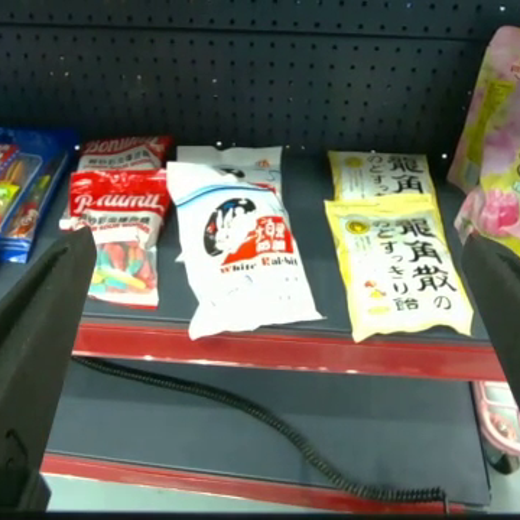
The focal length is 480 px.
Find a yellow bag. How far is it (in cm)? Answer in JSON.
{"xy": [406, 289], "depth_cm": 49.7}
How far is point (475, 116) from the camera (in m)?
0.547
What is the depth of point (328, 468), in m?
0.778
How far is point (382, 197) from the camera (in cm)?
58.3
